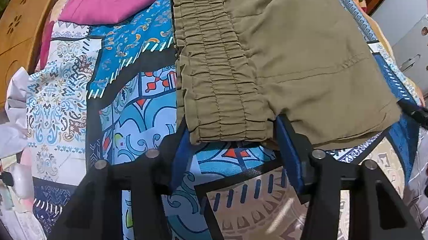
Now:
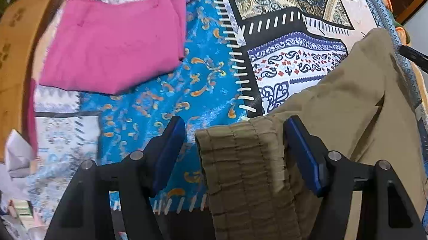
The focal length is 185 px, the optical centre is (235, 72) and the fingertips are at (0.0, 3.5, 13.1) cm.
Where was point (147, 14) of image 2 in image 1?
out of view
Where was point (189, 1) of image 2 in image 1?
out of view
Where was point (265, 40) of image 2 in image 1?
out of view
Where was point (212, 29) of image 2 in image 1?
out of view
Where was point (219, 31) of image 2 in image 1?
out of view
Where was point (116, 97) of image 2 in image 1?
[118, 26]
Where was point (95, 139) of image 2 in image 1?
[97, 50]
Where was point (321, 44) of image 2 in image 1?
out of view
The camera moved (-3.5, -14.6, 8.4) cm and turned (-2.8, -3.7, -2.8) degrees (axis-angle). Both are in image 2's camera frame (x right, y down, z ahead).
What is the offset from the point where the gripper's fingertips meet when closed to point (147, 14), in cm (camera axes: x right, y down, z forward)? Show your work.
In image 1: out of view, so can't triangulate
Depth by eye: about 23.9 cm
Right of the camera: about -12.9 cm
Down from the camera: about -8.6 cm
From the fingertips = (right, down, depth) - fingertips = (-12.9, -8.6, 23.9) - (0.0, 3.5, 13.1) = (-12.9, -12.1, 10.8) cm
Is that point where the fingertips would close? no
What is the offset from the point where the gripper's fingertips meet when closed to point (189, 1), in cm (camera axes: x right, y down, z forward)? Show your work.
In image 1: out of view, so can't triangulate
Depth by eye: about 24.9 cm
Right of the camera: about -6.8 cm
Down from the camera: about -10.5 cm
From the fingertips = (right, down, depth) - fingertips = (-6.8, -10.5, 24.9) - (0.0, 3.5, 13.1) = (-6.8, -14.0, 11.8) cm
Is that point where the fingertips would close? no
